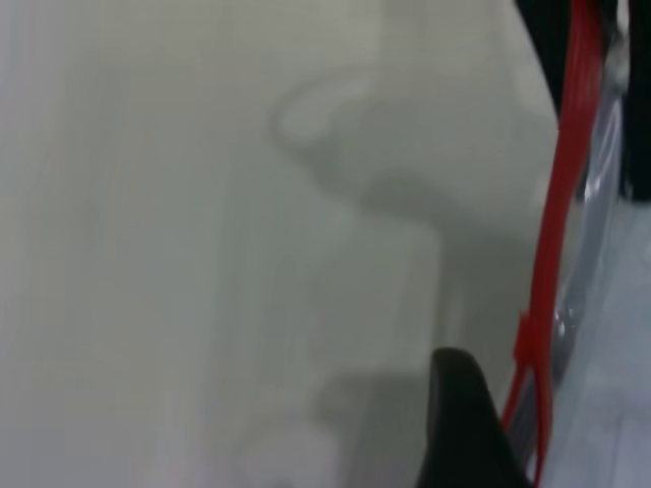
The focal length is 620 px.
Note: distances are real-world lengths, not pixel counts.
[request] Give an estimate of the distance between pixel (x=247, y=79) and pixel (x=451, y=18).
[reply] 4.8 inches
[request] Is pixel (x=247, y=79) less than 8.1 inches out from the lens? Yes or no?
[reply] no
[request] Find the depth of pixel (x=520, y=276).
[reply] 12.5 inches
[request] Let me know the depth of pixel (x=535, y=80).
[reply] 13.6 inches
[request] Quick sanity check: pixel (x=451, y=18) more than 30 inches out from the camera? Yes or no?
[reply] no
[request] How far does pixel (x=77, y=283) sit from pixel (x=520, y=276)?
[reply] 9.3 inches
